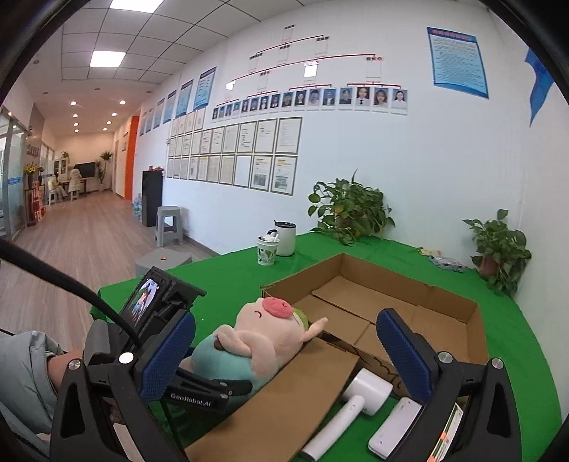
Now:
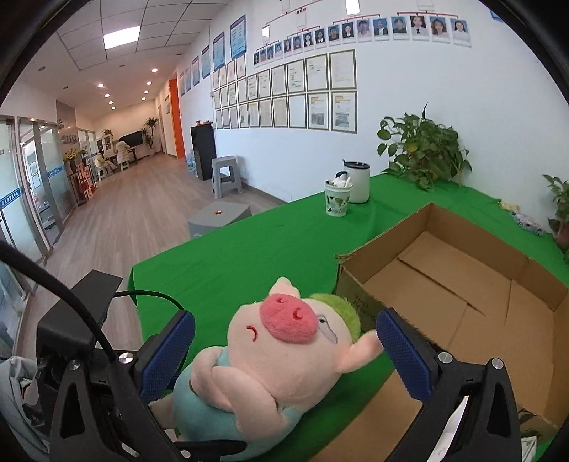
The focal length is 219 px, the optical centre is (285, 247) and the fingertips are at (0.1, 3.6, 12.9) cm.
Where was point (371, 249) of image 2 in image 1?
[287, 283]
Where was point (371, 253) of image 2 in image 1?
[288, 287]
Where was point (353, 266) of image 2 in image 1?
[274, 293]
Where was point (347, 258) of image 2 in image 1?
[268, 287]
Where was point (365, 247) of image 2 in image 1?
[282, 281]
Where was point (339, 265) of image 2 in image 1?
[262, 291]
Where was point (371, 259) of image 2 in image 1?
[289, 292]
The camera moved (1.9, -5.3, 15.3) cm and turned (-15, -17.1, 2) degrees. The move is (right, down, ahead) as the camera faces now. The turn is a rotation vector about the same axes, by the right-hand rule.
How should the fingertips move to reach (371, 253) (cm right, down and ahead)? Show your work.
Same point in image 1: (288, 287)
Lens distortion: small
With the camera's turn undone = (288, 287) rotated by (15, 17.1, -2) degrees = (356, 228)
Disparity in y = 228 − 253 = -25 px
Pixels from centre = 228 − 247 = -19 px
Depth = (focal length × move down − pixels from centre × move ahead) / disparity = (219 × (-5.3) − (-19) × 15.3) / (-25) = (-1160.7 − (-290.7)) / (-25) = -870 / (-25) = 34.8 cm
Right of the camera ≈ 14.6 cm
Down from the camera ≈ 1.2 cm
From the fingertips = (right, down, depth) − fingertips = (14.6, 1.2, 34.8) − (0.1, 3.6, 12.9) = (14.5, -2.4, 21.9) cm
If I closed now, would that point be between the fingertips? no
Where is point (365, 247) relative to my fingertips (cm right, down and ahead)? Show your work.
Same point in image 1: (282, 281)
Lens distortion: small
With the camera's turn undone = (282, 281) rotated by (15, 17.1, -2) degrees = (350, 222)
Disparity in y = 222 − 247 = -25 px
Pixels from centre = 222 − 247 = -25 px
Depth = (focal length × move down − pixels from centre × move ahead) / disparity = (219 × (-5.3) − (-25) × 15.3) / (-25) = (-1160.7 − (-382.5)) / (-25) = -778.2 / (-25) = 31.1 cm
Right of the camera ≈ 12.0 cm
Down from the camera ≈ 0.1 cm
From the fingertips = (right, down, depth) − fingertips = (12.0, 0.1, 31.1) − (0.1, 3.6, 12.9) = (11.9, -3.5, 18.2) cm
If I closed now, would that point be between the fingertips? no
